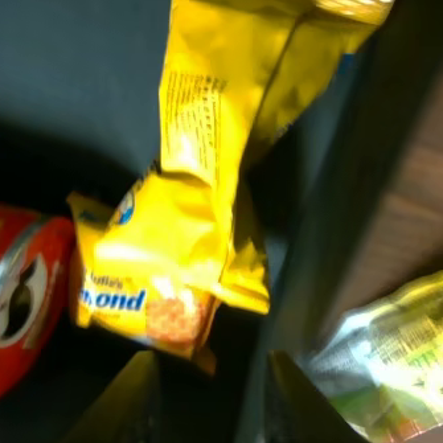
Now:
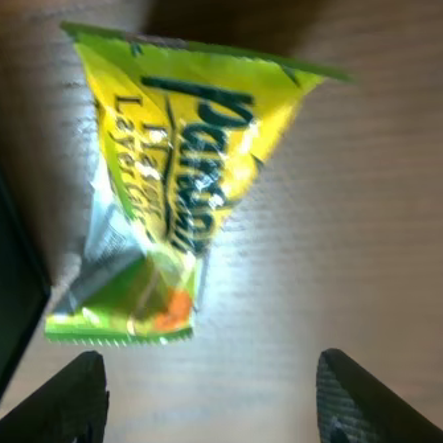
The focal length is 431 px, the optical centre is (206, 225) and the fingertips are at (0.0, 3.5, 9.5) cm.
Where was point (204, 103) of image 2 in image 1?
out of view
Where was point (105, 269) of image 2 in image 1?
[331, 382]
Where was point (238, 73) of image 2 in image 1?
out of view
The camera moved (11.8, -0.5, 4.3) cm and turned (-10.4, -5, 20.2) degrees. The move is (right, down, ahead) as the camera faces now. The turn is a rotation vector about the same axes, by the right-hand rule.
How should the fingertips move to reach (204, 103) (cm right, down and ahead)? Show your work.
Same point in image 1: out of view, so can't triangulate
Estimated depth: about 8.5 cm
Right of the camera = (x - centre x) * depth / focal length = (204 - 206) * 8.5 / 431 = 0.0 cm
Down from the camera = (y - centre y) * depth / focal length = (103 - 225) * 8.5 / 431 = -2.4 cm
From the fingertips = (right, down, depth) - fingertips = (0.0, -2.4, 8.5) - (0.0, 3.5, 9.5) = (0.0, -5.9, -1.0) cm
Between the fingers? no
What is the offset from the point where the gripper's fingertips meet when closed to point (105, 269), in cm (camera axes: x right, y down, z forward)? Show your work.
Same point in image 1: (331, 382)
Lens distortion: small
Without the rotation = (331, 382) rotated by (10.4, 5, -20.2) degrees = (400, 245)
Parallax in x = 400 - 105 = 295 px
Pixels from centre = 400 - 206 = 194 px
Depth = (focal length * move right - pixels from centre * move ahead) / parallax = (431 * 11.8 - 194 * 4.3) / 295 = (5085.8 - 834.2) / 295 = 4251.6 / 295 = 14.4 cm
Right of the camera = (x - centre x) * depth / focal length = (105 - 206) * 14.4 / 431 = -3.4 cm
Down from the camera = (y - centre y) * depth / focal length = (269 - 225) * 14.4 / 431 = 1.5 cm
From the fingertips = (right, down, depth) - fingertips = (-3.4, 1.5, 14.4) - (0.0, 3.5, 9.5) = (-3.4, -2.0, 4.9) cm
Between the fingers? no
